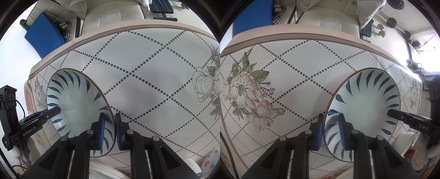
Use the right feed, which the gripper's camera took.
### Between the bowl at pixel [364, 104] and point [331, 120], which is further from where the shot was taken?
bowl at pixel [364, 104]

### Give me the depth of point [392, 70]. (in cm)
16.3

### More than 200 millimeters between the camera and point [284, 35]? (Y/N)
N.

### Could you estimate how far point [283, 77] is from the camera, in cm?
10.9

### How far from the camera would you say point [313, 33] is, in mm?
114

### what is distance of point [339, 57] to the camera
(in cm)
12.7

